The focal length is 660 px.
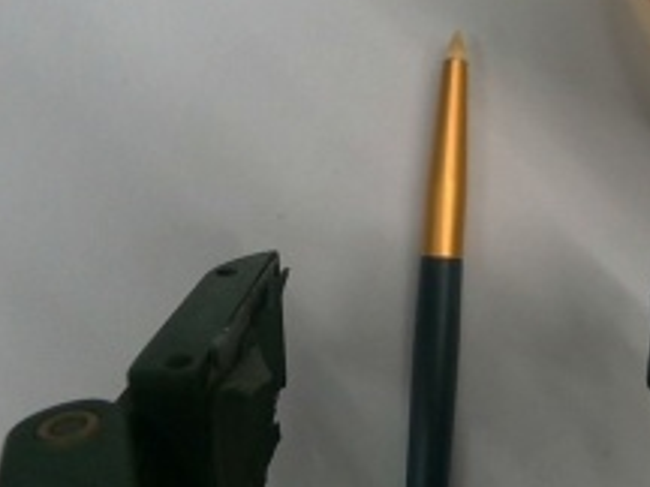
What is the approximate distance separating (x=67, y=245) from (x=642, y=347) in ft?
0.35

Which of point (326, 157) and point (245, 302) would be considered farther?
point (326, 157)

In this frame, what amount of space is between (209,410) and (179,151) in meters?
0.07

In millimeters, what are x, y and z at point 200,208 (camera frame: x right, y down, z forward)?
(-22, -6, 125)

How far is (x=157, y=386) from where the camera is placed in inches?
2.67

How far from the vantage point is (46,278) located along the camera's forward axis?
0.421 feet

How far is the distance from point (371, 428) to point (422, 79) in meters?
0.07

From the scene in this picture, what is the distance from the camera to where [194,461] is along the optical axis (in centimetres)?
6.9

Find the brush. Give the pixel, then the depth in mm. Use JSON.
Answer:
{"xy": [434, 362], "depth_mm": 114}

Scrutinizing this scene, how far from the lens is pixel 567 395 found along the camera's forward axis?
0.11 m

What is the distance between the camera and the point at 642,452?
0.11 metres

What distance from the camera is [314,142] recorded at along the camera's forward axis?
123 millimetres

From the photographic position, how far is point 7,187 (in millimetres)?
130

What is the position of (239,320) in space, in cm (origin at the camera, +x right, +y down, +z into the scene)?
(-1.0, 0.9, 8.0)

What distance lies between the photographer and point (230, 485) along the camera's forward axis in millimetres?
72

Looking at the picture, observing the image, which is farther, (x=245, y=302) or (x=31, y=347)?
(x=31, y=347)
